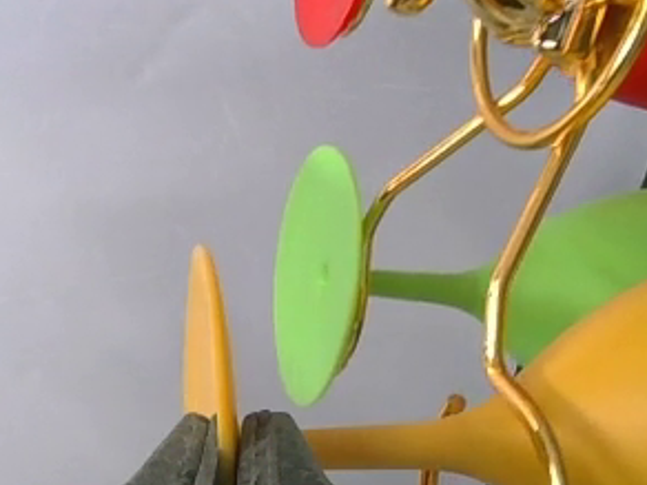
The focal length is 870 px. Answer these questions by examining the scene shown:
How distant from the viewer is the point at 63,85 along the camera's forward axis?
0.522 meters

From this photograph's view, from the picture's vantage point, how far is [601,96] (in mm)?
161

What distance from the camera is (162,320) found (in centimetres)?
59.3

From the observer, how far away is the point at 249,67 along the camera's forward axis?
546 mm

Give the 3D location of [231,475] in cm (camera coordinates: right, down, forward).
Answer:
(-1.3, 3.3, 12.1)

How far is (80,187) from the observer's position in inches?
21.51

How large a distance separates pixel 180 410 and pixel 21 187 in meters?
0.197

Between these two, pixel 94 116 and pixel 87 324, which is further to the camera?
pixel 87 324

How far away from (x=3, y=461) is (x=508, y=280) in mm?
534

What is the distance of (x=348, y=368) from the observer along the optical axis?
25.60 inches

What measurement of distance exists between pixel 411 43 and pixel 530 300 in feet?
1.099

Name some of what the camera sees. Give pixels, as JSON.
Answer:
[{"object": "green glass", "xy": [610, 246]}]

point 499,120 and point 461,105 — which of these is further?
point 461,105

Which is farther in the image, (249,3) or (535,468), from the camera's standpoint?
(249,3)

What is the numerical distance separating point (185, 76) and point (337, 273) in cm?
32.9

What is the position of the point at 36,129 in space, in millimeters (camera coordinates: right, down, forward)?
(-174, -67, 528)

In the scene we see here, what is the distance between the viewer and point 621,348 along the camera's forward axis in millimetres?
160

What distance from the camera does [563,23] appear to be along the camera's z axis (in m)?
0.174
